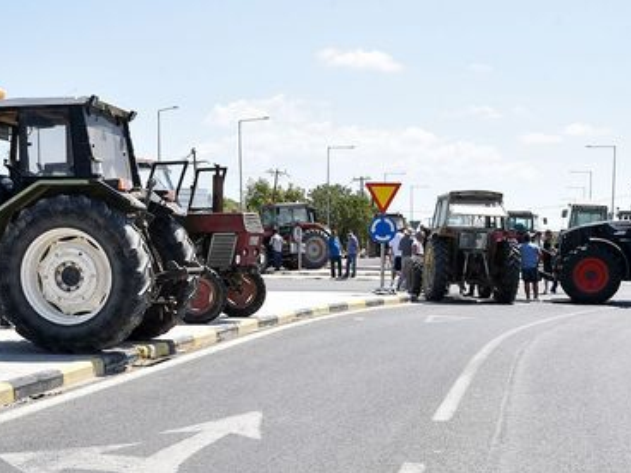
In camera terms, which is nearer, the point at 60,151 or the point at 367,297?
the point at 60,151

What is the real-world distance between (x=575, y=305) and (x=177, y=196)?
1132 centimetres

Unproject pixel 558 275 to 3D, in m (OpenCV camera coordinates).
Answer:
(5.88, 0.94, 23.65)

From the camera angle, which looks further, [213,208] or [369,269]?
[369,269]

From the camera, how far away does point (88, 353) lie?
381 inches

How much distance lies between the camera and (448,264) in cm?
2118

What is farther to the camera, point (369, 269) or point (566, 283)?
point (369, 269)

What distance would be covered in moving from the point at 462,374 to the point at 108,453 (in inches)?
177

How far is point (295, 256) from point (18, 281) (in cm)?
2968

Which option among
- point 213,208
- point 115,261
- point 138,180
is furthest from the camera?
point 213,208

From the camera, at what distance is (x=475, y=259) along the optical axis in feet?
69.9

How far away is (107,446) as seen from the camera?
6.07 m

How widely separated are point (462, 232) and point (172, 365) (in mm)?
12193

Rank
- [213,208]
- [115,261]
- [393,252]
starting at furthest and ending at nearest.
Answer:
[393,252]
[213,208]
[115,261]

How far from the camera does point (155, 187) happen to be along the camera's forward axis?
12.4 metres

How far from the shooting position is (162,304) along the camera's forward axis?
11016 mm

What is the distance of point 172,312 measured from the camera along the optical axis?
1134 cm

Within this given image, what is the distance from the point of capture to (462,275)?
844 inches

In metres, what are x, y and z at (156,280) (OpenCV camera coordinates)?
(-1.68, 0.46, 10.32)

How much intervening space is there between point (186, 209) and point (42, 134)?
3458 millimetres

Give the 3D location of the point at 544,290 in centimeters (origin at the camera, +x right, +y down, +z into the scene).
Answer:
(652, 154, 2780)

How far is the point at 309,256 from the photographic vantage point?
3874 cm

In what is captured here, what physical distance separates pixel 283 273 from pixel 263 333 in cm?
2312
